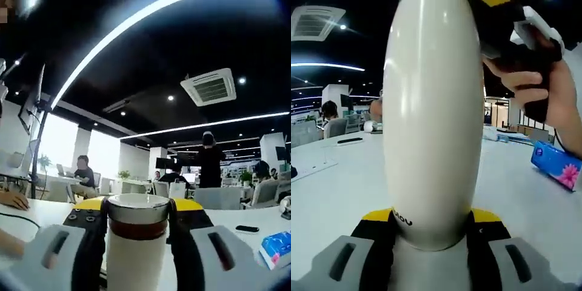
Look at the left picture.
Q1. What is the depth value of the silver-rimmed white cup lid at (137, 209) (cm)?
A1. 8.7

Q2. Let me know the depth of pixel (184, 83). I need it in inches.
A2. 82.0

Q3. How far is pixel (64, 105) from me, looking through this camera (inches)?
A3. 131.6

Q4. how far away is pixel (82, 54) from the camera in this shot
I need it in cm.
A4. 171.7

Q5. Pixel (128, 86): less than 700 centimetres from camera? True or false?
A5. True.

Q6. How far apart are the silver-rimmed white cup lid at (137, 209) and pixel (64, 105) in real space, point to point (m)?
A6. 4.333

